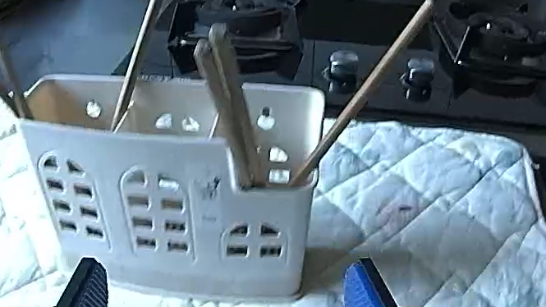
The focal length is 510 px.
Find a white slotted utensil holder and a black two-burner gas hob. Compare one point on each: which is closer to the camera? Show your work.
White slotted utensil holder: pixel (148, 199), depth ≈ 31.9 cm
Black two-burner gas hob: pixel (476, 66), depth ≈ 70.7 cm
Compare the depths: 31.9 < 70.7
Closer to the camera: white slotted utensil holder
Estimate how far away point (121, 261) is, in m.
0.362
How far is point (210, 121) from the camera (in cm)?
34.9
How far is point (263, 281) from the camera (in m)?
0.351
